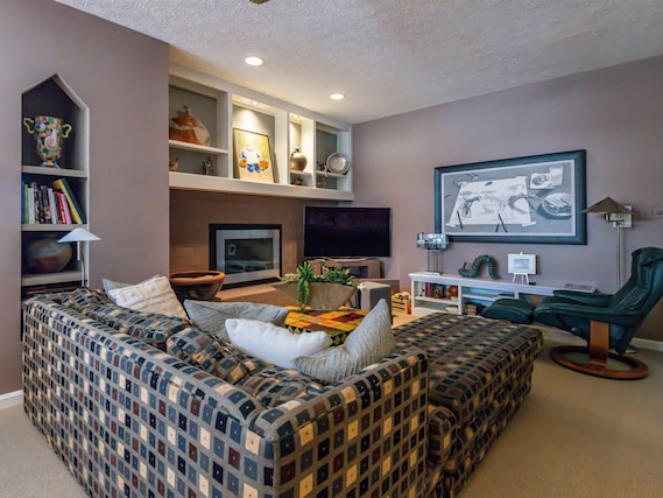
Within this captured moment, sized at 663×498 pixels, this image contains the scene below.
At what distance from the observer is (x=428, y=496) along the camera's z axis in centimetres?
143

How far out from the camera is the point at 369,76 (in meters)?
3.84

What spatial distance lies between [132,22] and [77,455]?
2.83 m

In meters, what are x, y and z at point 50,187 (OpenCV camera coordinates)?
(-2.04, -0.45, 2.71)

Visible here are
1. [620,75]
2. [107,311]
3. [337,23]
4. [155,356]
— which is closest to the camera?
[155,356]

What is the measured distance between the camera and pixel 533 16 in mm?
2770

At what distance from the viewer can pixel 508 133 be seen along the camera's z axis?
433cm

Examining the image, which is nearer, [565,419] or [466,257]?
[565,419]

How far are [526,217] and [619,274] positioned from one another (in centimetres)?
101

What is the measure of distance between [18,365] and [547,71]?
5059mm

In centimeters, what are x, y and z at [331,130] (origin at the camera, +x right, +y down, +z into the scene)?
(-1, -178, 568)

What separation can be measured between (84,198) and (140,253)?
1.82 feet

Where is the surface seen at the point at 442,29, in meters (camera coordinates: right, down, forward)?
(0.84, -1.68, 2.93)

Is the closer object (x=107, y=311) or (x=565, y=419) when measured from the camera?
(x=107, y=311)

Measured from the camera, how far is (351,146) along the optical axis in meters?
5.73

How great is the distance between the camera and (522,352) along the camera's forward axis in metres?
2.27

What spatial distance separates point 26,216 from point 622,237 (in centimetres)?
495

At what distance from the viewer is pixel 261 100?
431 centimetres

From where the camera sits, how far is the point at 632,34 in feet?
10.1

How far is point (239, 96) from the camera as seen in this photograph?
13.4ft

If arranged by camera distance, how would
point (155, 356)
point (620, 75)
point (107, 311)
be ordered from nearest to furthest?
point (155, 356), point (107, 311), point (620, 75)

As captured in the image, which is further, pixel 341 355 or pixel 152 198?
pixel 152 198

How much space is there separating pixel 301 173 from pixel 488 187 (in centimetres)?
230
